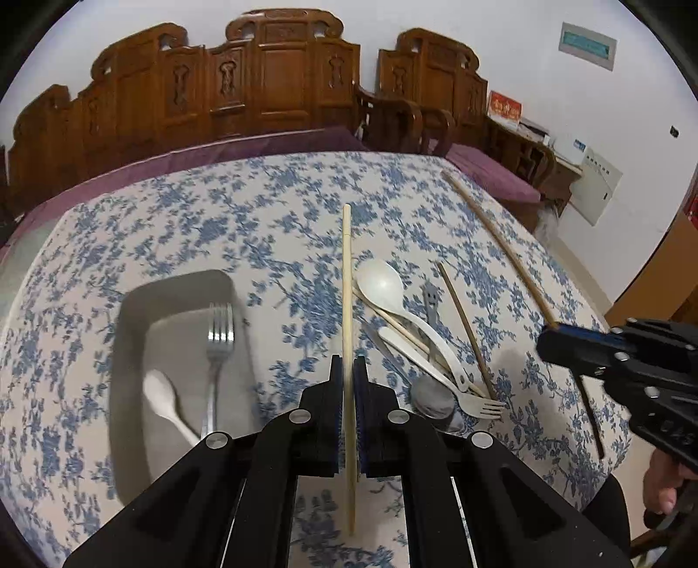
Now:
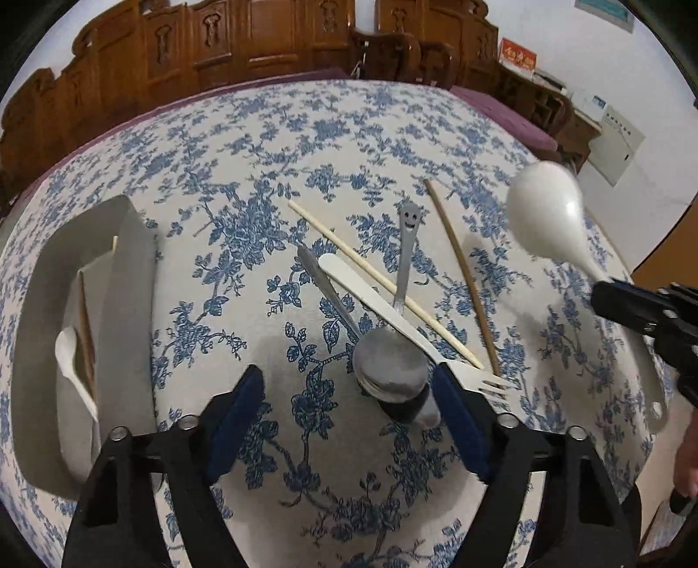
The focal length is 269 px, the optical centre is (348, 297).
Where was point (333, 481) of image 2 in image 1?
hidden
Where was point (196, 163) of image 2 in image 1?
[253, 236]
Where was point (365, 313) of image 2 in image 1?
[411, 366]
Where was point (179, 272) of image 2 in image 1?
[268, 338]
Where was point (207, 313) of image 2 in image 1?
[303, 369]
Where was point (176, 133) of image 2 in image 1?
[219, 197]
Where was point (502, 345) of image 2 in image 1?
[496, 381]
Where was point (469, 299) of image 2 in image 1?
[473, 353]
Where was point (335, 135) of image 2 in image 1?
[366, 220]
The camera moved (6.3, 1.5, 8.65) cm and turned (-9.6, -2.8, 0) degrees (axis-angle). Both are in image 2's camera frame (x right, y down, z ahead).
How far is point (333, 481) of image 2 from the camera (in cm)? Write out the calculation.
In image 1: hidden, so can't triangulate
Estimated depth: about 11.6 cm
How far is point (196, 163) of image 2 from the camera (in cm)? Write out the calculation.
In image 1: (253, 236)
Lens distortion: too large to triangulate
Estimated depth: about 24.7 cm
